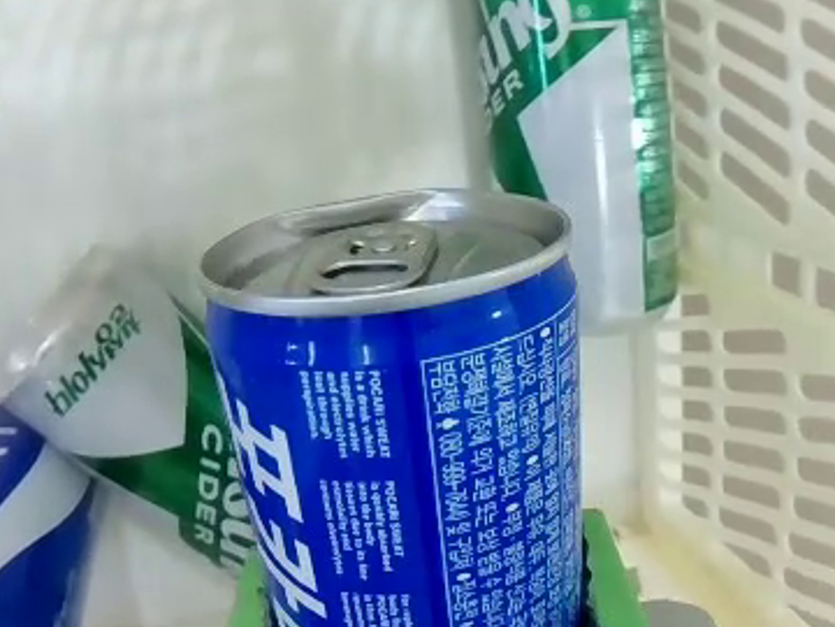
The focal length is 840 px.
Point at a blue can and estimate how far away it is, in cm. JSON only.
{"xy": [414, 474], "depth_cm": 10.1}
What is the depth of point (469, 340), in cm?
9.8
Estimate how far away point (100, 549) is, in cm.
26.6
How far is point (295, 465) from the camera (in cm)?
10.5
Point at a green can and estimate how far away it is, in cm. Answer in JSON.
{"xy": [574, 54], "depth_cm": 20.4}
